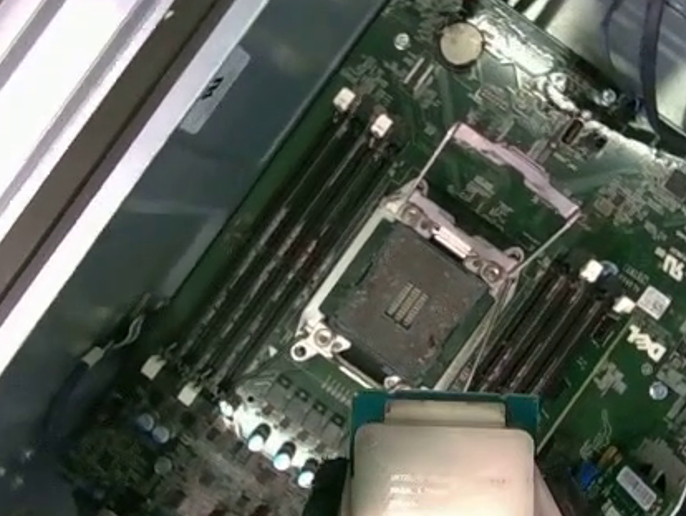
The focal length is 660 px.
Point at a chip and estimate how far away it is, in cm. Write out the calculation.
Position in the image: (413, 296)
Edges: (363, 351), (444, 253)
Span in the image = sqrt((444 - 363)^2 + (351 - 253)^2) = 127 px
Real span: about 5.9 cm
Distance from the camera = focal length * real span / span in the image = 660 * 5.9 / 127 = 30.7 cm
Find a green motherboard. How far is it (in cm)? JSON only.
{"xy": [464, 223], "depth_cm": 31.1}
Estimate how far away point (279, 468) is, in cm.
30.2
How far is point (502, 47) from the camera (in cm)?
31.3
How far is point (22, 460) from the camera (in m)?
0.25
